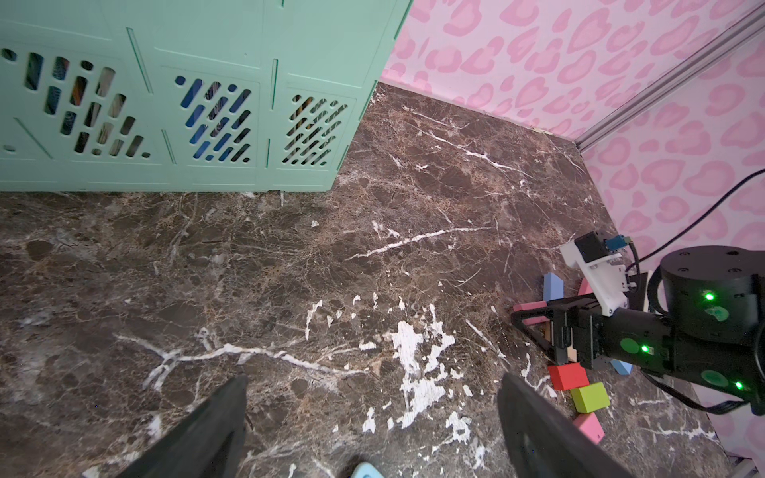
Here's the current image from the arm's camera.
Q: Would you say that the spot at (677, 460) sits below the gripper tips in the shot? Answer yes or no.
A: Yes
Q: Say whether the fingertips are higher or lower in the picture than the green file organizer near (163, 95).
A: Lower
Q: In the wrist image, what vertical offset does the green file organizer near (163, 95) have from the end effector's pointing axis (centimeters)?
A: Up by 8.7 cm
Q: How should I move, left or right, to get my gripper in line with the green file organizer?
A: Left
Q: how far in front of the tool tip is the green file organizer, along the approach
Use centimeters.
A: 15.4 cm
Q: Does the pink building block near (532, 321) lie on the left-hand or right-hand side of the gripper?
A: Right
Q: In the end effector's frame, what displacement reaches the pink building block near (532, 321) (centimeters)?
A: Right by 22.6 cm, down by 18.2 cm and forward by 22.7 cm
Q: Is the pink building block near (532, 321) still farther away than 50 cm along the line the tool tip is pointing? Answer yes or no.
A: No
